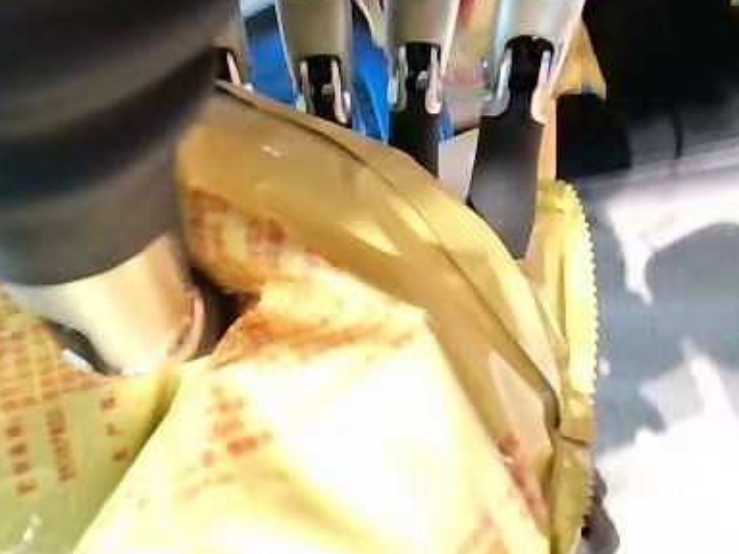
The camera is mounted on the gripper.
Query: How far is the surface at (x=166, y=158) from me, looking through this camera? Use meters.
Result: It's roughly 0.067m from the lens.
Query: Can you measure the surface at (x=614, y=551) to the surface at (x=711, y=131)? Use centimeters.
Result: Straight line: 42.6cm.
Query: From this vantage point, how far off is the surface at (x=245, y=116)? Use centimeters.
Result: Approximately 10.3cm.
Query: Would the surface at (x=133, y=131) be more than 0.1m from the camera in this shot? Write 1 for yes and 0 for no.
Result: 0
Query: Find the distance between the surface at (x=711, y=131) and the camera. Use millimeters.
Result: 572mm.
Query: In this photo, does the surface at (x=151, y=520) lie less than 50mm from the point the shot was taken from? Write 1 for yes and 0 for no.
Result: 0
